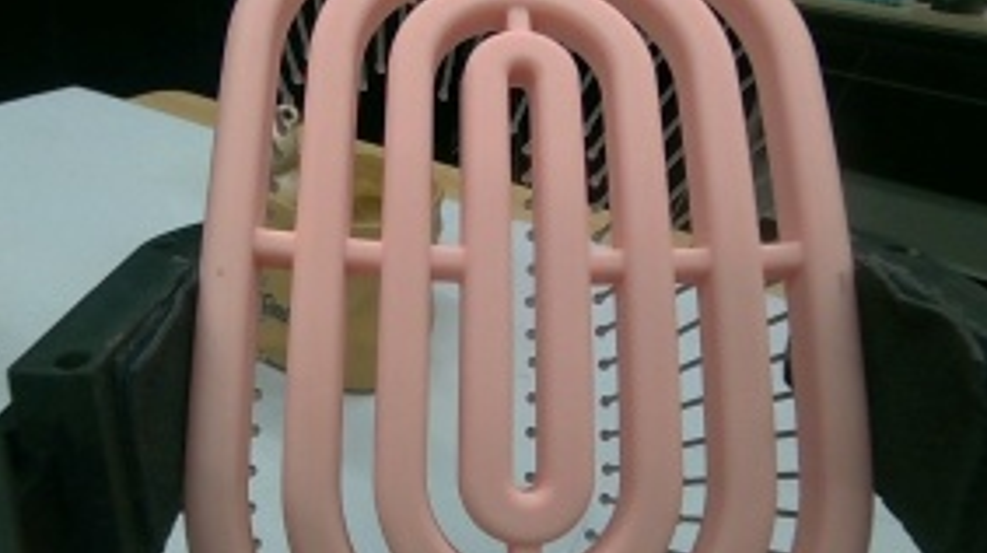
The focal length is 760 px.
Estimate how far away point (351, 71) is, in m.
0.085
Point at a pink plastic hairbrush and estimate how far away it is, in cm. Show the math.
Position in the image: (579, 502)
Opposite edges: (204, 278), (848, 278)
Apparent size = 848 − 204 = 644 px
Actual size ≈ 6.7 cm
Distance from the camera = focal length × actual size ÷ apparent size = 760 × 6.7 ÷ 644 = 7.9 cm
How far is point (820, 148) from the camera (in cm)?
8.4
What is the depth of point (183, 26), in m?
1.584
